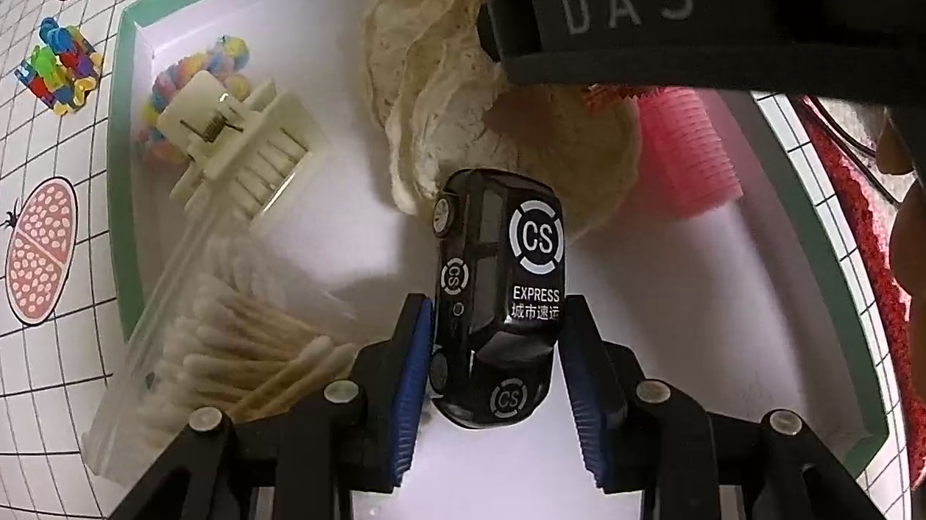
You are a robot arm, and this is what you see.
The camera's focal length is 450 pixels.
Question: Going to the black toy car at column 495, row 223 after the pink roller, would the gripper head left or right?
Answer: left

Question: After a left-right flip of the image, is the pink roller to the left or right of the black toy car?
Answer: left

